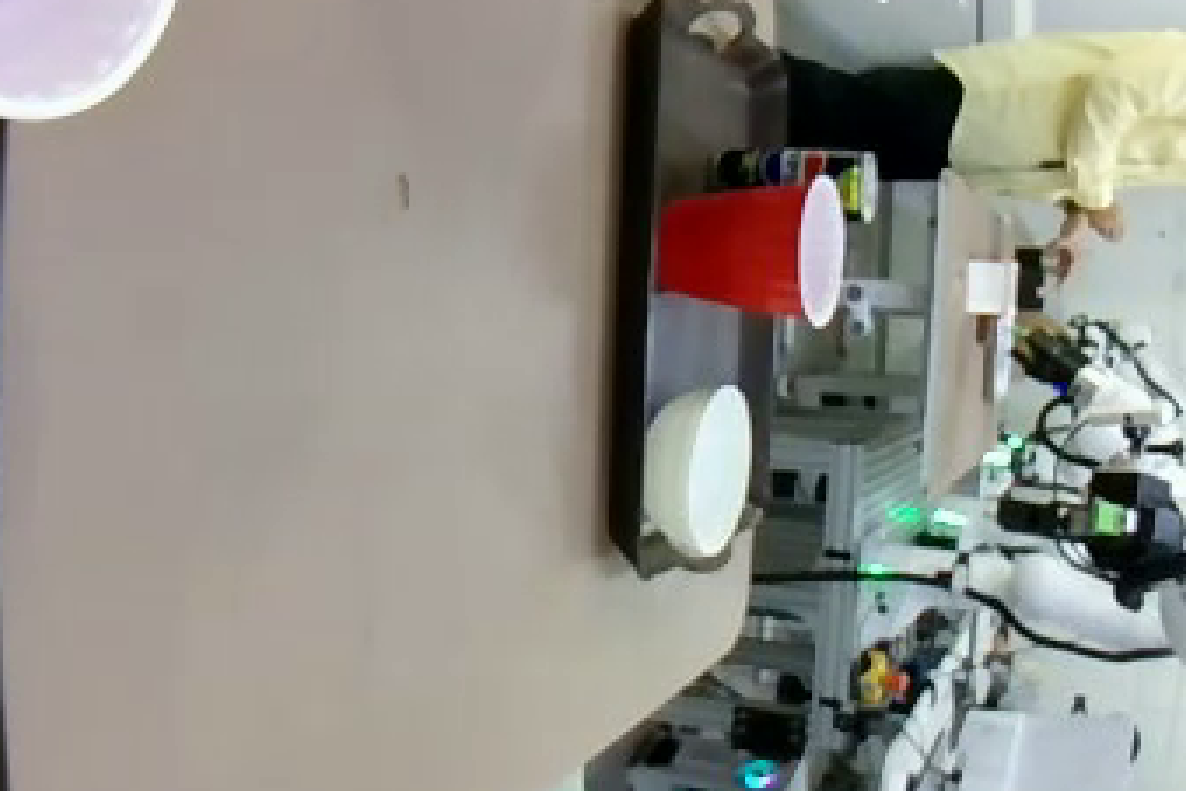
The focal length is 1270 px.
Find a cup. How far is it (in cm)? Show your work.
Location: (760, 246)
Edge pixels: (659, 250), (844, 250)
Apparent size = 844 - 659 = 185 px
Real size ≈ 12.7 cm
Distance from the camera = focal length · real size / apparent size = 1270 · 12.7 / 185 = 87.2 cm
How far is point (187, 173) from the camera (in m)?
0.44
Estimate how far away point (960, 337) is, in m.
2.50
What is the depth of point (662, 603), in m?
0.93
